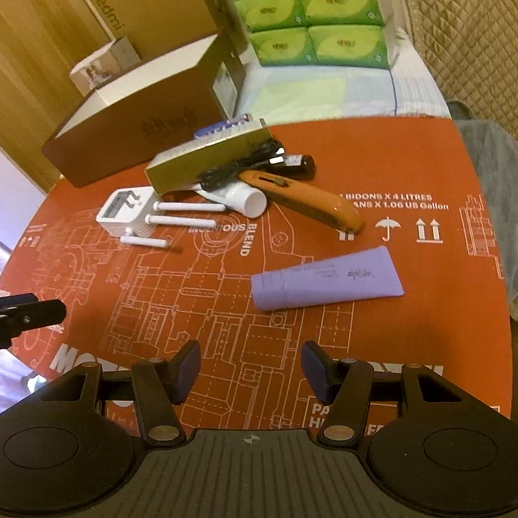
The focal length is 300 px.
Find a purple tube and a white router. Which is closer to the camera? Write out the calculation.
Purple tube: at (328, 278), depth ≈ 21.0 cm
White router: at (124, 211), depth ≈ 32.7 cm
Comparison: 21.0 < 32.7
Answer: purple tube
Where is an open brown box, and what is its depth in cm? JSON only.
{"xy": [140, 119], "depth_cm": 36.6}
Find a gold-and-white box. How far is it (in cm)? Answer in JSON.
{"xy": [204, 157], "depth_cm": 29.8}
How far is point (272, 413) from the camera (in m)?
0.192
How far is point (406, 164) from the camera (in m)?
0.262
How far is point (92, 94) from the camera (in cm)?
51.8
